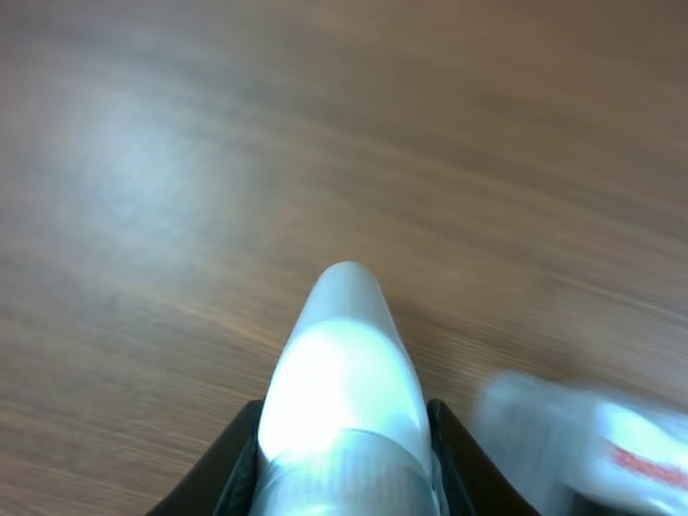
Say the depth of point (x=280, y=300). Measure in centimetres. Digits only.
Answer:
26.9
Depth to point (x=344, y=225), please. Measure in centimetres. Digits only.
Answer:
27.4
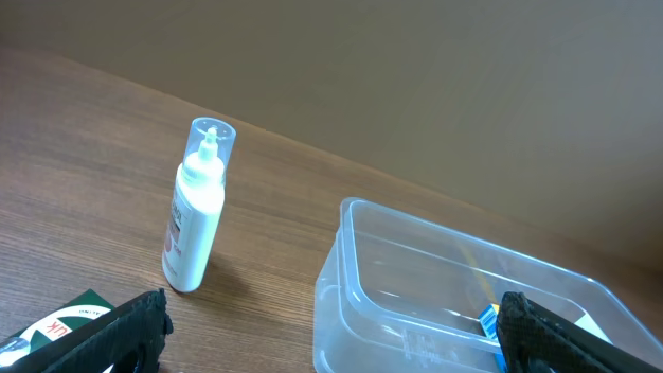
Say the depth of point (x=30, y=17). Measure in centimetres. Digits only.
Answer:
50.7
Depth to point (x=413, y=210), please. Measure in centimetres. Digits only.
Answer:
57.5
